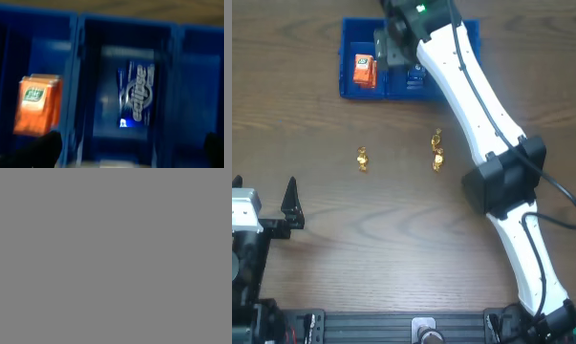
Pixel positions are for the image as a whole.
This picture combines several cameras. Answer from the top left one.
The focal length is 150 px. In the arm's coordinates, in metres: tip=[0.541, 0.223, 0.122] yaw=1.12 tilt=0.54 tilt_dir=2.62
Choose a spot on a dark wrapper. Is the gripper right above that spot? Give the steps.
Dark wrapper: pixel (136, 94)
Spot straight below the gripper: (132, 114)
Offset right in the picture: about 0.004 m
Offset up in the picture: about 0.024 m
Picture right, in the arm's axes = (cos(yaw), sin(yaw)) = (cos(1.12), sin(1.12)) = (0.436, 0.900)
Picture up, in the arm's axes = (-sin(yaw), cos(yaw)) = (-0.900, 0.436)
Move = offset right * picture right + offset up * picture up = 0.004 * (0.436, 0.900) + 0.024 * (-0.900, 0.436) = (-0.020, 0.014) m
New position = tip + move = (0.541, 0.223) + (-0.020, 0.014) = (0.521, 0.237) m
Length of the move = sqrt((-0.020)^2 + 0.014^2) = 0.024 m
Lined up (within 0.02 m)? 0.024 >= 0.02, so no
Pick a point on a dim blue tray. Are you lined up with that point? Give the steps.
Dim blue tray: pixel (175, 70)
Spot straight below the gripper: (132, 114)
Offset right in the picture: about 0.039 m
Offset up in the picture: about 0.048 m
Picture right, in the arm's axes = (cos(yaw), sin(yaw)) = (cos(1.12), sin(1.12)) = (0.436, 0.900)
Picture up, in the arm's axes = (-sin(yaw), cos(yaw)) = (-0.900, 0.436)
Move = offset right * picture right + offset up * picture up = 0.039 * (0.436, 0.900) + 0.048 * (-0.900, 0.436) = (-0.026, 0.056) m
New position = tip + move = (0.541, 0.223) + (-0.026, 0.056) = (0.515, 0.279) m
Length of the move = sqrt((-0.026)^2 + 0.056^2) = 0.062 m
Lined up (within 0.02 m)? 0.062 >= 0.02, so no
